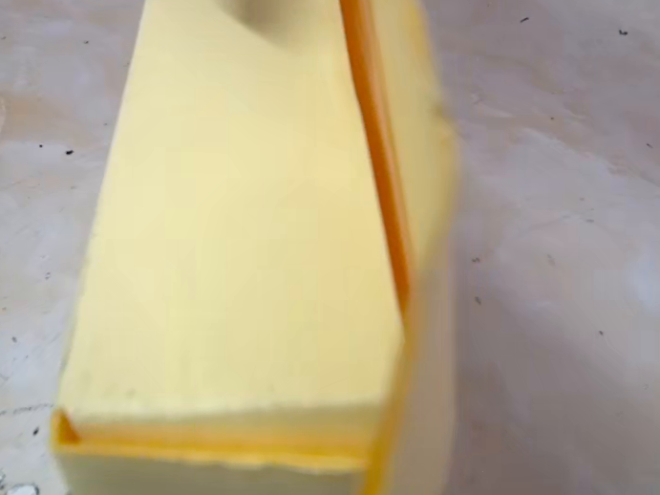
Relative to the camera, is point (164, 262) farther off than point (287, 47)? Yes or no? no
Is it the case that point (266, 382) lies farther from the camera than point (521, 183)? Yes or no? no
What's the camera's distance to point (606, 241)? 243 mm
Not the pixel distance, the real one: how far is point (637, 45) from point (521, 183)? 129 mm
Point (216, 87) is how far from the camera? 100 mm
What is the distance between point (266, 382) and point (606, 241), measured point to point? 201 mm
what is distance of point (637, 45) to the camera 331 mm
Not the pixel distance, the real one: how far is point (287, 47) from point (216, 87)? 15 mm
